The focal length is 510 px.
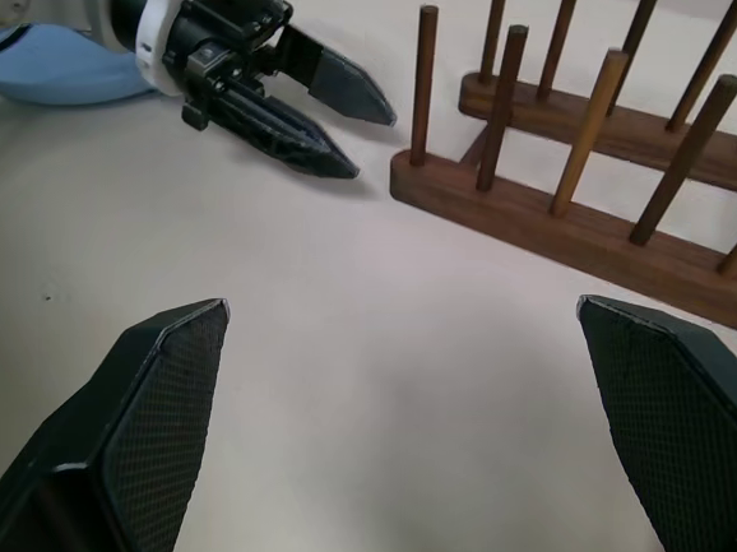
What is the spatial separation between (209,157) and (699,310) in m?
0.271

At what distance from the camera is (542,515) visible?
15.9 cm

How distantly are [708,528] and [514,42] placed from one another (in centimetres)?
18.7

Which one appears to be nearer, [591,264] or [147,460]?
[147,460]

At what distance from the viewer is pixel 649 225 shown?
22.6 centimetres

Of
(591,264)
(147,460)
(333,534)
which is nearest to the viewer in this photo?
(147,460)

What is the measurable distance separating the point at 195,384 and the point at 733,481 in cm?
7.7

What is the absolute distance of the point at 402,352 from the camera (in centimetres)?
21.2

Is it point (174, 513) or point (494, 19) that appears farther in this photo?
point (494, 19)

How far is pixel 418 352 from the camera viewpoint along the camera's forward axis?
0.212 m

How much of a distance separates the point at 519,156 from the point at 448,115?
58 mm

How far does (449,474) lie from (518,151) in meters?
0.202

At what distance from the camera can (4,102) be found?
1.130 ft

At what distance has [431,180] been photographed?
26.5 centimetres

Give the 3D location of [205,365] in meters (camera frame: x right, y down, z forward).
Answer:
(-0.029, 0.016, 0.088)

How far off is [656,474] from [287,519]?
0.131 m

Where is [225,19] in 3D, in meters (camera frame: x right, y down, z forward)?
(-0.070, -0.125, 0.244)

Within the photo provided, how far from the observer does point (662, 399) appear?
0.247 feet

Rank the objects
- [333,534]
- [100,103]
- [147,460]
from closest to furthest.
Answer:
[147,460]
[333,534]
[100,103]

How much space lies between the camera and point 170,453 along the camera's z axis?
7.2 cm

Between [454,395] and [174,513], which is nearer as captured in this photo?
[174,513]

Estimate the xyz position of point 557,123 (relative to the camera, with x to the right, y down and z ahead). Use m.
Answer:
(0.115, -0.093, 0.306)

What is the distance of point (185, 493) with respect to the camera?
0.077 metres
